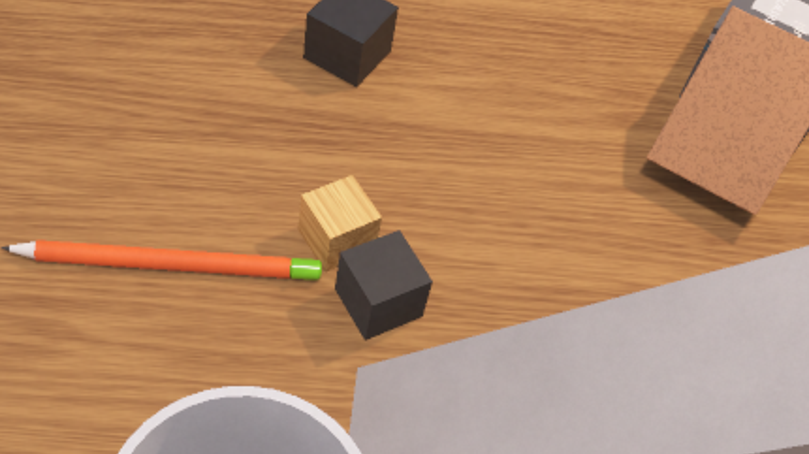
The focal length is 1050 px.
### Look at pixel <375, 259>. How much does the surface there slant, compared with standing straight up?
90°.

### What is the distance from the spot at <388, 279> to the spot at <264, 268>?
5.5 centimetres.

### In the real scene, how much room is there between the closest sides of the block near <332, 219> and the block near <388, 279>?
0.9 centimetres.

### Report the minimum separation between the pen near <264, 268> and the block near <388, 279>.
0.7 centimetres.

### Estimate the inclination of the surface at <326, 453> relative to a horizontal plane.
84°.

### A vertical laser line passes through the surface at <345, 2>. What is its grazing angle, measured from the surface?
90°.

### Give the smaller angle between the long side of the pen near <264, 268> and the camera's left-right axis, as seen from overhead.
0°.

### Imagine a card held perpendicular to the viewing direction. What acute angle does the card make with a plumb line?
53°.

